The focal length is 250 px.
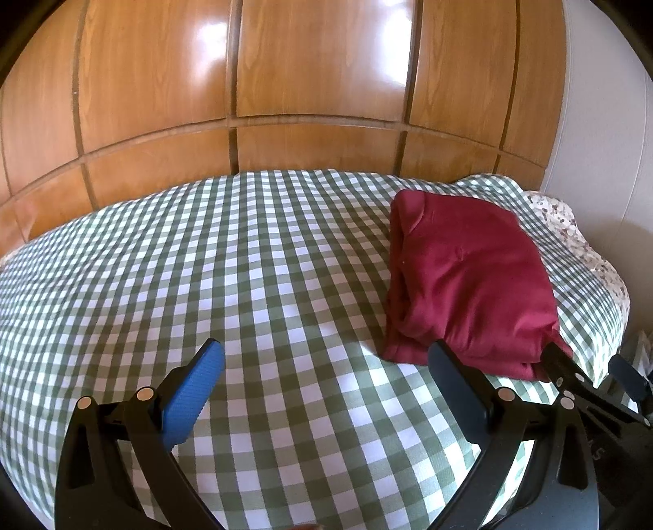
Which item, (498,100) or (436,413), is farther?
(498,100)

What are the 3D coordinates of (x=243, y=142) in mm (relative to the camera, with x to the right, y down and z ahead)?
(-169, -267, 452)

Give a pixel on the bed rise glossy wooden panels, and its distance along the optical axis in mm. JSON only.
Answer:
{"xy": [286, 82], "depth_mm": 387}

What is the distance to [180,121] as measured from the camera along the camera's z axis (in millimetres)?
379

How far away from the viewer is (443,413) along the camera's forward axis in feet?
0.54

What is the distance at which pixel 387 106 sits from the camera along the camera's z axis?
0.46 meters

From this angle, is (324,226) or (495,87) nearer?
(324,226)

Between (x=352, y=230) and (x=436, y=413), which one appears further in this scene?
(x=352, y=230)

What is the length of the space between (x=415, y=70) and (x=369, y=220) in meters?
0.39

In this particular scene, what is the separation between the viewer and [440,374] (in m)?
0.09

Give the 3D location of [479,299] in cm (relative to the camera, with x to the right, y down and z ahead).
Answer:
(11.3, 1.9, 16.2)

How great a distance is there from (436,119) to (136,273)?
2.259ft

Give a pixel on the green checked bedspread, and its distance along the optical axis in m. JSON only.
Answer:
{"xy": [229, 261], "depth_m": 0.293}

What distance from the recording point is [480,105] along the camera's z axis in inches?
18.66

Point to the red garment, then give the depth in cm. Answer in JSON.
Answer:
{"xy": [469, 277], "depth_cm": 17.4}

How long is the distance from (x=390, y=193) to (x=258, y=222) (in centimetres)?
25.4

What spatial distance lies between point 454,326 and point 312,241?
0.22 meters

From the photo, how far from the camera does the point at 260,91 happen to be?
39.0 centimetres

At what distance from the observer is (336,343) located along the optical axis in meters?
0.22

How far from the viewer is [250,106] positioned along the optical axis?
405 millimetres
